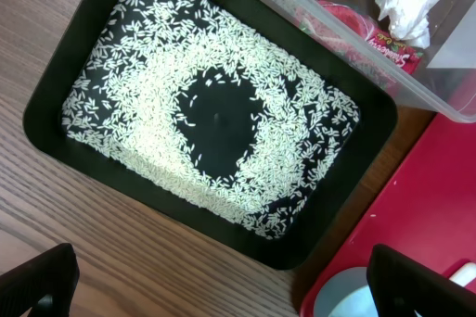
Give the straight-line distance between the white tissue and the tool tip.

10.5 inches

